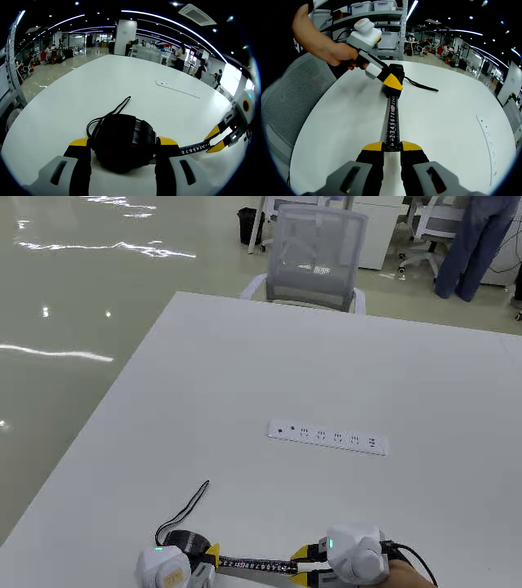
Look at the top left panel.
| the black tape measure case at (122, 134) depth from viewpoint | 0.08 m. |
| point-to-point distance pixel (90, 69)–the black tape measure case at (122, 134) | 0.44 m. |
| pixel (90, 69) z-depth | 0.42 m. |
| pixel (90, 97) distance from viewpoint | 0.24 m. |
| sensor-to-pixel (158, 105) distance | 0.25 m. |
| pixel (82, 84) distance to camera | 0.29 m. |
